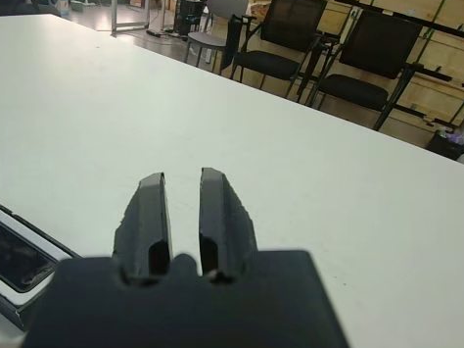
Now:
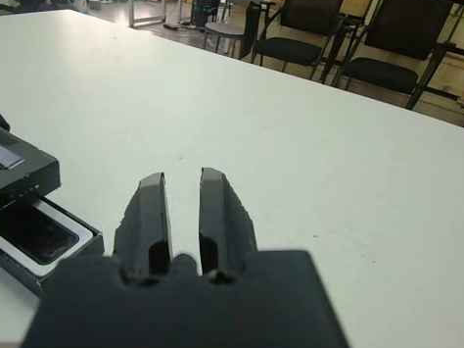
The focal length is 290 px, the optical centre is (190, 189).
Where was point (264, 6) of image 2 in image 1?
[246, 20]
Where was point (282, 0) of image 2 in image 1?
[263, 15]
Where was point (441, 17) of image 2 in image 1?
[411, 39]
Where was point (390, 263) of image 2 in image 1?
[359, 285]
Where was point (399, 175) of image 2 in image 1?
[369, 198]
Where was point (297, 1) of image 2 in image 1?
[277, 17]
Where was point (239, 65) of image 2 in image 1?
[219, 81]
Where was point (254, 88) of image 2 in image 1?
[234, 106]
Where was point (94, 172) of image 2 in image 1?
[75, 190]
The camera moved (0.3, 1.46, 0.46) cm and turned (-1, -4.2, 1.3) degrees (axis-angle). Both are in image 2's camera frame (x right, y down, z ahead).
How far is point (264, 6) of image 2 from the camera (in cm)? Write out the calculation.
In image 1: (246, 20)
Lens distortion: small
With the camera's turn undone = (246, 20) rotated by (1, 4.2, -1.3) degrees = (265, 9)
Shift in y = 9 − 6 = 3 px, too small to triangulate
Depth by eye ≈ 205.2 cm
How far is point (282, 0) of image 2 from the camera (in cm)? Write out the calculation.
In image 1: (263, 15)
Lens distortion: small
With the camera's turn undone = (263, 15) rotated by (1, 4.2, -1.3) degrees = (283, 2)
Shift in y = 2 − 0 = 2 px, too small to triangulate
Depth by eye ≈ 216.2 cm
